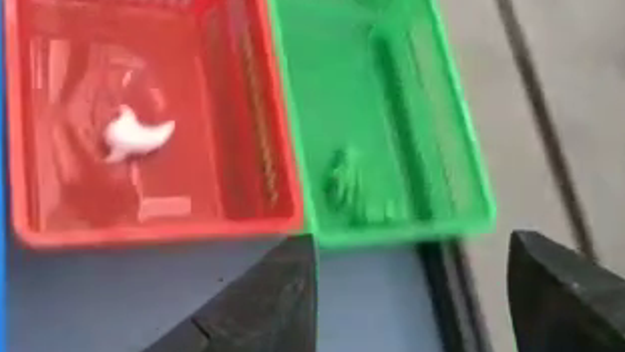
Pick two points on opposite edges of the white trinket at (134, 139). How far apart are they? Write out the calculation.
Physical span ~ 2.5 cm
Opposite edges: (105, 129), (158, 147)
Apparent span = sqrt((158 - 105)**2 + (147 - 129)**2) = 56 px
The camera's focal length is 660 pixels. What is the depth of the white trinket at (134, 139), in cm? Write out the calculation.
Distance = focal length * physical span / apparent span = 660 * 2.5 / 56 = 29.5 cm
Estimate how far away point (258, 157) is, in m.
0.306
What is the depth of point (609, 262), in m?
1.765
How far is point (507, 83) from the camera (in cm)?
183.8
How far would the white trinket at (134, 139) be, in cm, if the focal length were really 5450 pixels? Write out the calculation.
Distance = focal length * physical span / apparent span = 5450 * 2.5 / 56 = 243.3 cm
